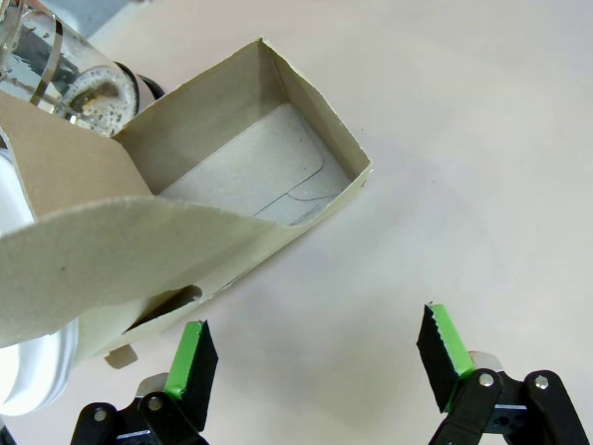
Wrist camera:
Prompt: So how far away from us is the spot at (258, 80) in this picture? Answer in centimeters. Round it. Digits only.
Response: 20

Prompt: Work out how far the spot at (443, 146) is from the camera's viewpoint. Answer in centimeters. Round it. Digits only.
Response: 23

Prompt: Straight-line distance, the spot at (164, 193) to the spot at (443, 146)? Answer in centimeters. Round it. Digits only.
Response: 20

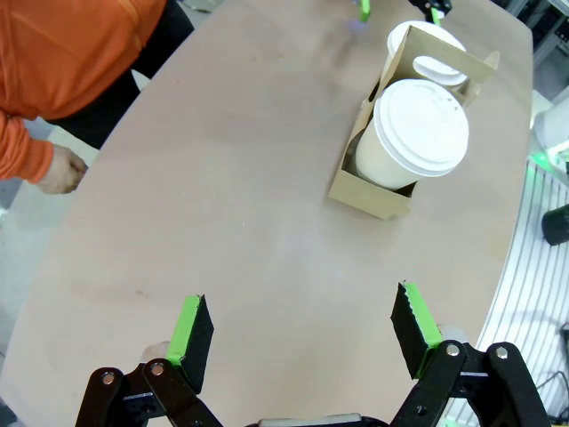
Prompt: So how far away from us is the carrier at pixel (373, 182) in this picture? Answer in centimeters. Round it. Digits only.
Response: 33

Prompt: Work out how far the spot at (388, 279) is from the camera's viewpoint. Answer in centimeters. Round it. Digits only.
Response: 39

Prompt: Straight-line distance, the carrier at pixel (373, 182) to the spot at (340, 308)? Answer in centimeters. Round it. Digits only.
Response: 16

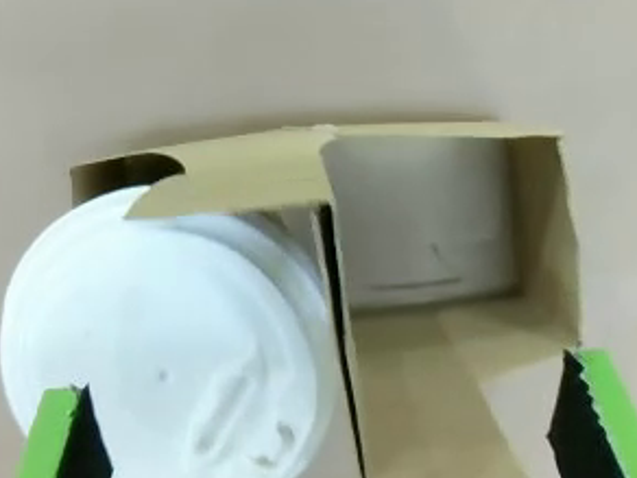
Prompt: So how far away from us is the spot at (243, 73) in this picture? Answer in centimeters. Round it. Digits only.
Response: 36

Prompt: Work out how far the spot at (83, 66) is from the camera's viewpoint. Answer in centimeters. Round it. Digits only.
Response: 35

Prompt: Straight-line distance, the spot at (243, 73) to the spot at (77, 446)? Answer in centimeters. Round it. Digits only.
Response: 26

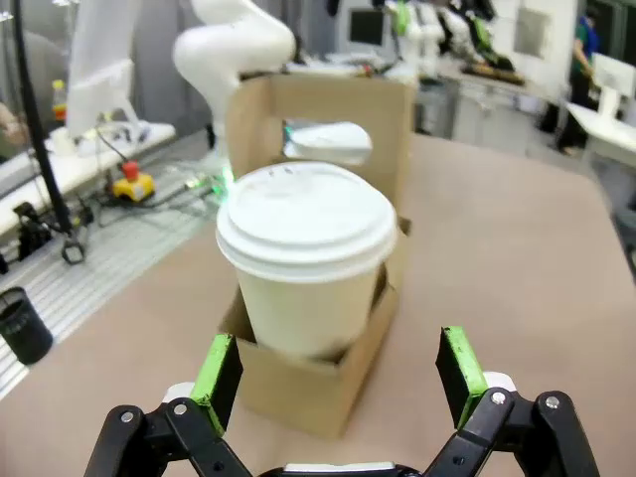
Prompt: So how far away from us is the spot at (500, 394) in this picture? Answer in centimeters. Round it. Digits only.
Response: 9

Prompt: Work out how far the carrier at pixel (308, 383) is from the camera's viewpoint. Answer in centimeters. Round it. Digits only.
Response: 21

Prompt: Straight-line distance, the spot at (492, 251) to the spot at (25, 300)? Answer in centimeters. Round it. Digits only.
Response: 67

